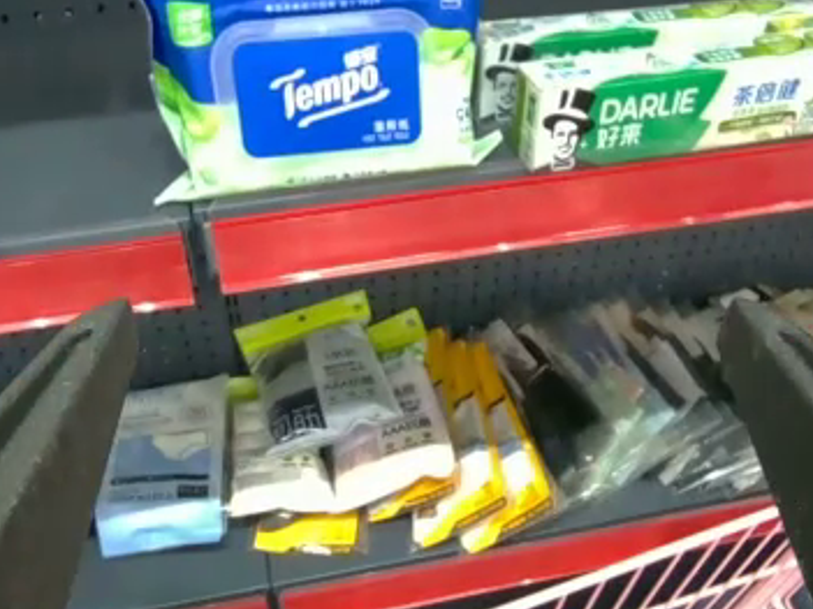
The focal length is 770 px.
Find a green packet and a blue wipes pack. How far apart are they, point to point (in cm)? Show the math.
Green packet: at (633, 105), depth ≈ 41.4 cm
Blue wipes pack: at (313, 75), depth ≈ 39.0 cm
Offset in the image plane ≈ 17.2 cm
Depth offset = 41.4 - 39.0 = 2.4 cm
Straight-line distance = √(offset in the image plane² + depth offset²) = √(17.2² + 2.4²) = 17.4 cm
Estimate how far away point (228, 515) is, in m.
0.743
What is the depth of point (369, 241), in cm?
42.4
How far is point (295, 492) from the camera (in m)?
0.750
